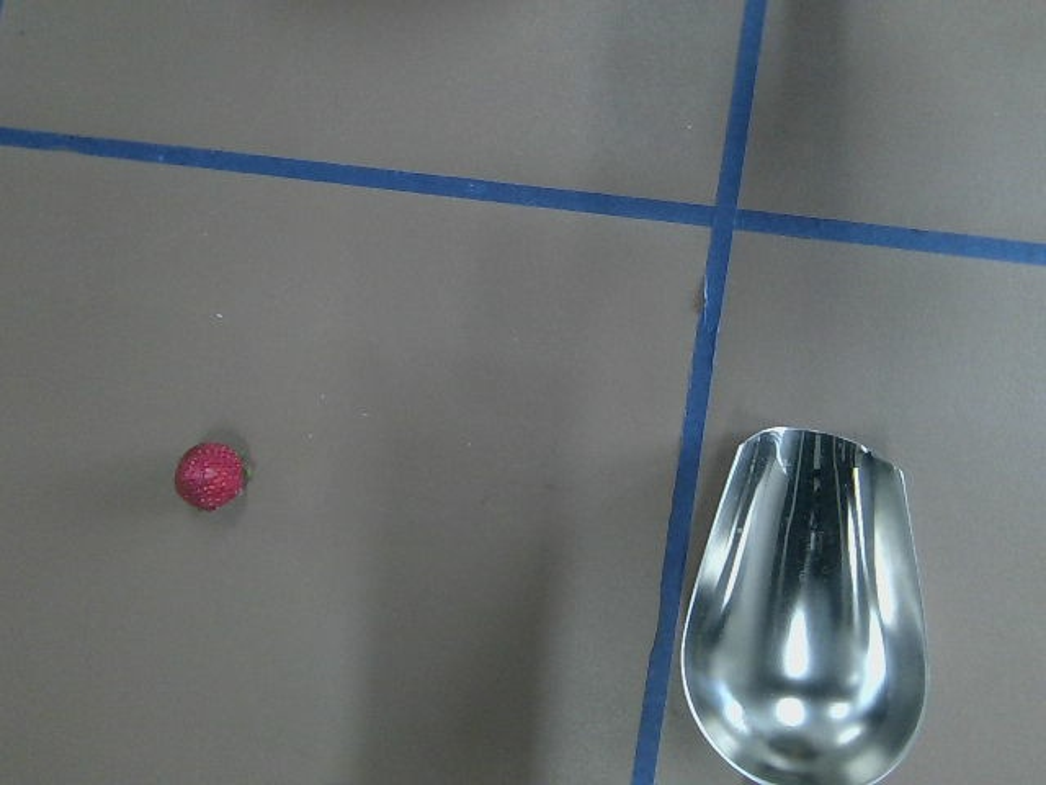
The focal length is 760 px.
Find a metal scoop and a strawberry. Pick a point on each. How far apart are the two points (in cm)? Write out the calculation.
Metal scoop: pixel (804, 633), depth: about 32.6 cm
Strawberry: pixel (213, 470), depth: about 35.3 cm
Gap in the image plane: about 27.5 cm
Depth gap = 35.3 - 32.6 = 2.7 cm
Distance = sqrt(gap in the image plane^2 + depth gap^2) = sqrt(27.5^2 + 2.7^2) = 27.6 cm
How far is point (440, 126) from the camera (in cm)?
37.3
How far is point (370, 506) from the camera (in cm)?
36.6
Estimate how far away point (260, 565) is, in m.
0.371
